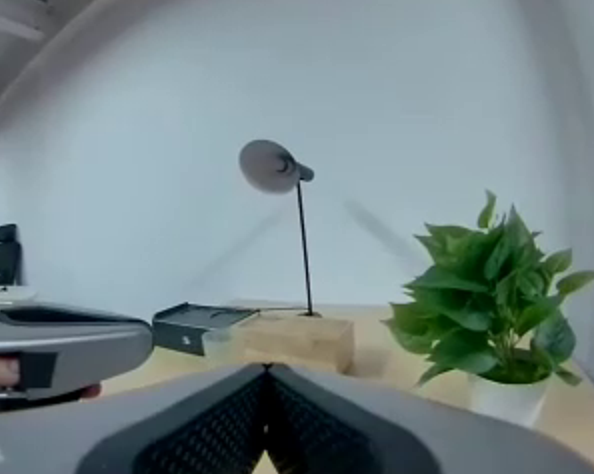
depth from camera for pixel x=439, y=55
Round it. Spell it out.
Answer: three feet
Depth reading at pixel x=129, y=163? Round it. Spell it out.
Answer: four feet
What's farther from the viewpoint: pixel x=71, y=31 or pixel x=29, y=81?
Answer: pixel x=29, y=81
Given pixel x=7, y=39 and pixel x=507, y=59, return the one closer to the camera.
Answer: pixel x=507, y=59
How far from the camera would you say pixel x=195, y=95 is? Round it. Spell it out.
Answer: four feet
